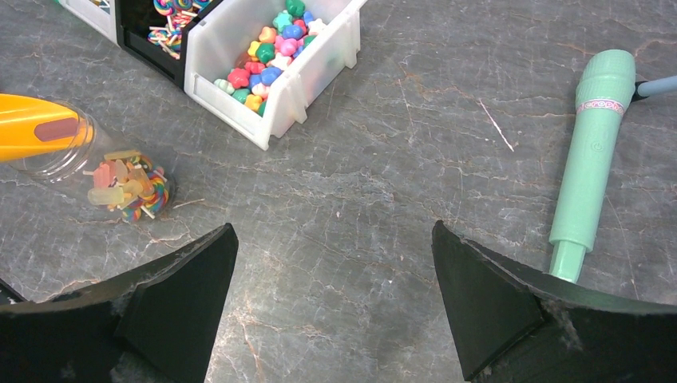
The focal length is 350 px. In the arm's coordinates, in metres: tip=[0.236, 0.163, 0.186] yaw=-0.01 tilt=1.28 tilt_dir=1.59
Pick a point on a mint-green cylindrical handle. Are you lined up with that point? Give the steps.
Mint-green cylindrical handle: at (605, 89)
Going straight down, the gripper lands at: (352, 284)
Gap right in the image ≈ 0.238 m
Gap up in the image ≈ 0.166 m
Image right, in the arm's axes = (cos(yaw), sin(yaw)) = (cos(-0.01), sin(-0.01)) = (1.000, -0.010)
Image up, in the arm's axes = (-sin(yaw), cos(yaw)) = (0.010, 1.000)
Move = gap right * image right + gap up * image up = 0.238 * (1.000, -0.010) + 0.166 * (0.010, 1.000) = (0.240, 0.164) m
Target = tip + move = (0.236, 0.163) + (0.240, 0.164) = (0.476, 0.327) m
Length of the move = sqrt(0.240^2 + 0.164^2) = 0.291 m
Lined up (within 0.02 m)? 0.291 >= 0.02, so no
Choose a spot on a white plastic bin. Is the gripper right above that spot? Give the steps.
White plastic bin: at (227, 29)
Going straight down, the gripper lands at: (352, 284)
Gap right in the image ≈ -0.124 m
Gap up in the image ≈ 0.251 m
Image right, in the arm's axes = (cos(yaw), sin(yaw)) = (cos(-0.01), sin(-0.01)) = (1.000, -0.010)
Image up, in the arm's axes = (-sin(yaw), cos(yaw)) = (0.010, 1.000)
Move = gap right * image right + gap up * image up = -0.124 * (1.000, -0.010) + 0.251 * (0.010, 1.000) = (-0.121, 0.252) m
Target = tip + move = (0.236, 0.163) + (-0.121, 0.252) = (0.115, 0.415) m
Length of the move = sqrt((-0.121)^2 + 0.252^2) = 0.280 m
Lined up (within 0.02 m)? 0.280 >= 0.02, so no
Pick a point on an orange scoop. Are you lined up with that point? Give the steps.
Orange scoop: at (41, 127)
Going straight down, the gripper lands at: (352, 284)
Gap right in the image ≈ -0.211 m
Gap up in the image ≈ 0.092 m
Image right, in the arm's axes = (cos(yaw), sin(yaw)) = (cos(-0.01), sin(-0.01)) = (1.000, -0.010)
Image up, in the arm's axes = (-sin(yaw), cos(yaw)) = (0.010, 1.000)
Move = gap right * image right + gap up * image up = -0.211 * (1.000, -0.010) + 0.092 * (0.010, 1.000) = (-0.210, 0.094) m
Target = tip + move = (0.236, 0.163) + (-0.210, 0.094) = (0.026, 0.257) m
Length of the move = sqrt((-0.210)^2 + 0.094^2) = 0.230 m
Lined up (within 0.02 m)? 0.230 >= 0.02, so no
